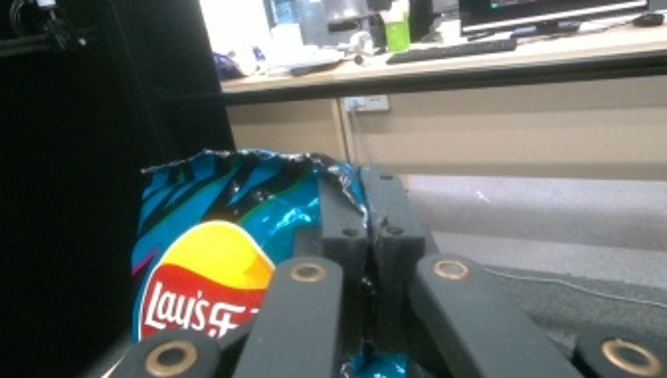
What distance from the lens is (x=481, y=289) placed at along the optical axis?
6.8 cm

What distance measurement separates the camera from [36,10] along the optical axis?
1.08 metres

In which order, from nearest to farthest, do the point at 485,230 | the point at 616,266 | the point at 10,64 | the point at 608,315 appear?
the point at 10,64 → the point at 608,315 → the point at 616,266 → the point at 485,230

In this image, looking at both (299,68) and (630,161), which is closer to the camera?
(630,161)

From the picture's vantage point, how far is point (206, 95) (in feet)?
4.15

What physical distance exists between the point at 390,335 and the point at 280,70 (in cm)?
170.6

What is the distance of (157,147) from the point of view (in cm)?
135.2

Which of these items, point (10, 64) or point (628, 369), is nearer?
point (628, 369)

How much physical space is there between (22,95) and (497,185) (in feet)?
6.40

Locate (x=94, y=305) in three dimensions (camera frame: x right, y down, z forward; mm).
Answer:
(-749, 365, 1324)

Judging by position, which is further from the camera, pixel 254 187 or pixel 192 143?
pixel 192 143

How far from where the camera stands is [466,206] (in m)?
2.00

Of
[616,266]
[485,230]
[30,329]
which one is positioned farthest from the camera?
[485,230]

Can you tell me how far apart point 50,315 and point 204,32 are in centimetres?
92.6

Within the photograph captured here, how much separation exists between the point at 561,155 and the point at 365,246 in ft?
4.89

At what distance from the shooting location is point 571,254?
158.1 centimetres

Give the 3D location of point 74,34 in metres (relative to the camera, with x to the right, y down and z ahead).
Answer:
(-0.706, -0.420, 1.123)

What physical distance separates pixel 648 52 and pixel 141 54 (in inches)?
49.11

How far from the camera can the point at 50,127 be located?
1150 mm

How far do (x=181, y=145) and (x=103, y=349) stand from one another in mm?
711

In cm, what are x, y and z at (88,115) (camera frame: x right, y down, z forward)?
(-72.8, -21.7, 123.5)

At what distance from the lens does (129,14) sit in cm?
120.9

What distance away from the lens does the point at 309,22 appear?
389.0cm
